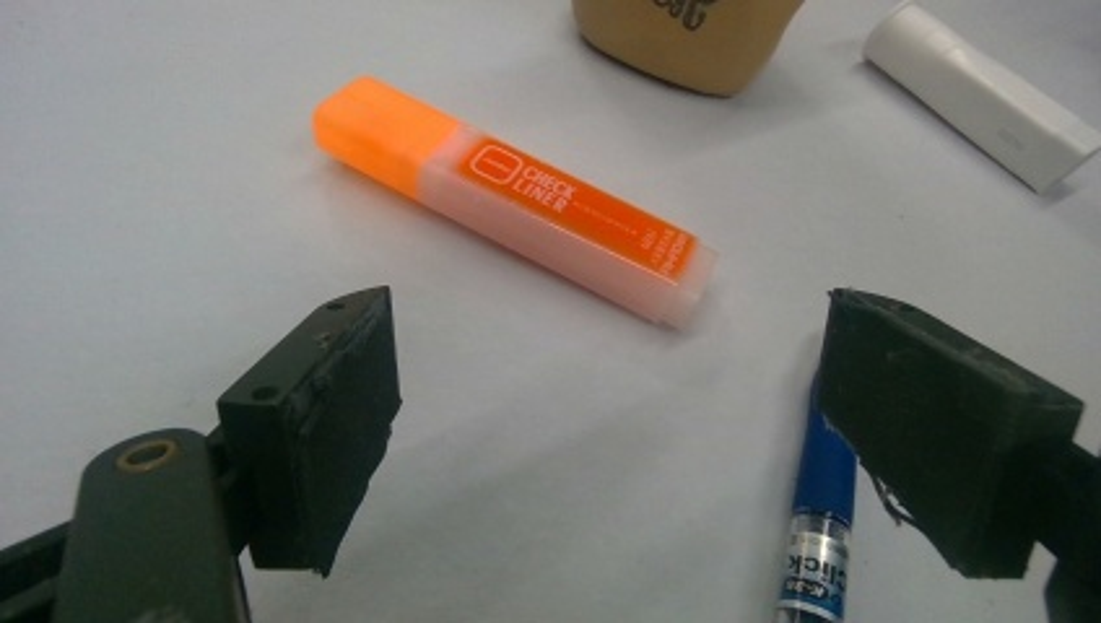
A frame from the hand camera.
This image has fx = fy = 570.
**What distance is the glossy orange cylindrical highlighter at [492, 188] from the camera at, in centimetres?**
That's 14.6 cm.

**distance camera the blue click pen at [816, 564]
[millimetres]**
About 111 mm from the camera.

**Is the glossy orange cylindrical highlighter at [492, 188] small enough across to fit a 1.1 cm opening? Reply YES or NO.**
NO

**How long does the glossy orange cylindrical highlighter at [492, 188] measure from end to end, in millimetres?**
close to 114 mm

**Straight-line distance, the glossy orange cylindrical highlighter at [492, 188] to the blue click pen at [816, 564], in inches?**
Roughly 4.4 in.

